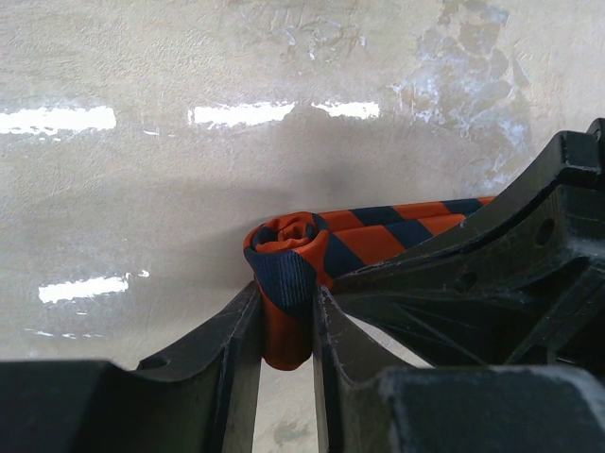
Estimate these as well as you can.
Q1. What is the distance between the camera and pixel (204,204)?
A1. 0.184 m

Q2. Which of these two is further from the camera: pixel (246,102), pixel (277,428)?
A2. pixel (277,428)

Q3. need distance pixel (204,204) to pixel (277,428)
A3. 0.141 m

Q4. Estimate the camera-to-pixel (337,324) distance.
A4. 0.098 m

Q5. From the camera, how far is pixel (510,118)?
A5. 0.237 m

